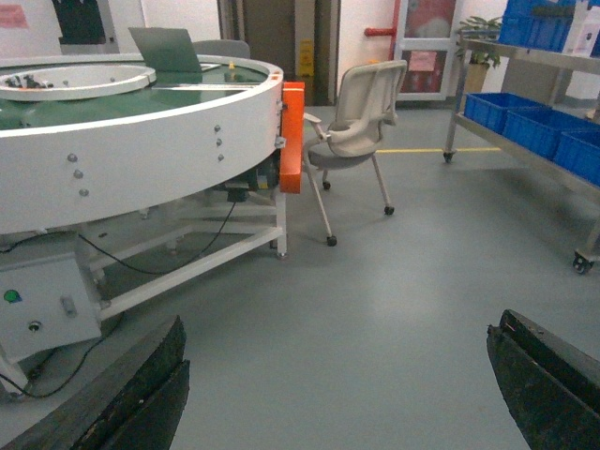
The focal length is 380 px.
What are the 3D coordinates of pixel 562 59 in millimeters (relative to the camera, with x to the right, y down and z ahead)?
(1234, -866, 1850)

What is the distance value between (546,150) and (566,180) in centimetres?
24.6

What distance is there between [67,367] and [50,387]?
0.275 ft

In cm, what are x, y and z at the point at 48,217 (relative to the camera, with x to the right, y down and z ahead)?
(-64.1, -4.6, 92.4)

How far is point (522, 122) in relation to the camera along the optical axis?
2.17 meters

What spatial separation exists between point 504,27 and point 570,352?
3017mm

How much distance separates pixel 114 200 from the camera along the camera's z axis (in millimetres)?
979

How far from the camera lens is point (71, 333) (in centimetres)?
117.0

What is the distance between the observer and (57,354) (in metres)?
1.36

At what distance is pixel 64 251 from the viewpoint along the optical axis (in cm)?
107.1

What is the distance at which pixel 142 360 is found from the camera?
7.9 cm

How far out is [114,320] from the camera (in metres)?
1.51

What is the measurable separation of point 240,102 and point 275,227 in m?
0.75

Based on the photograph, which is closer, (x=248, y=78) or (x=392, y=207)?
(x=248, y=78)

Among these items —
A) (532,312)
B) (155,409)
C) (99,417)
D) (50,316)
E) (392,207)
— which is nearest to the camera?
(99,417)

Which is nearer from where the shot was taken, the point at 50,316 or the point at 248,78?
the point at 50,316

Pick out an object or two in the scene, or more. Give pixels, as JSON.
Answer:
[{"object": "shelf", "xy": [534, 56]}]

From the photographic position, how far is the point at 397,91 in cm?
186.1
